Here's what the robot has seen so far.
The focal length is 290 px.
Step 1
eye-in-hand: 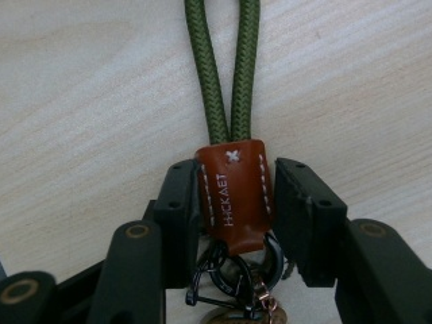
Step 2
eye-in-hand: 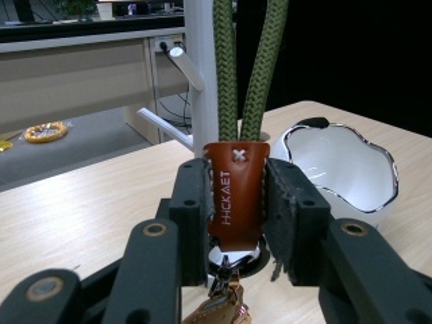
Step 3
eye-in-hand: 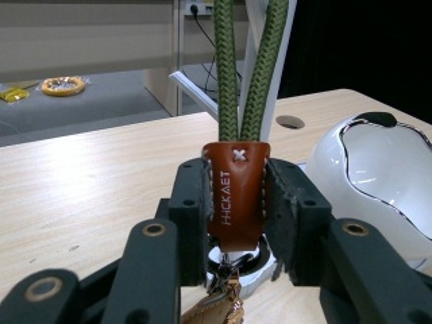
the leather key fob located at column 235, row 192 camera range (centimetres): 10
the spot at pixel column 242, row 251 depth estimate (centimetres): 11
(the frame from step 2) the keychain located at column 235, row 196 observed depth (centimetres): 10
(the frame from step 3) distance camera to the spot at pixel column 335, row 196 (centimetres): 24
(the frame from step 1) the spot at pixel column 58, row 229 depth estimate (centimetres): 12
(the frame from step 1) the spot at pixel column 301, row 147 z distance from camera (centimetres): 12
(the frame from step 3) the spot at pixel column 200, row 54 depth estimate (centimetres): 166
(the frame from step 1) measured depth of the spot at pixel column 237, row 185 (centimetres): 9
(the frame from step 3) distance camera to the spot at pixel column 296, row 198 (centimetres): 8
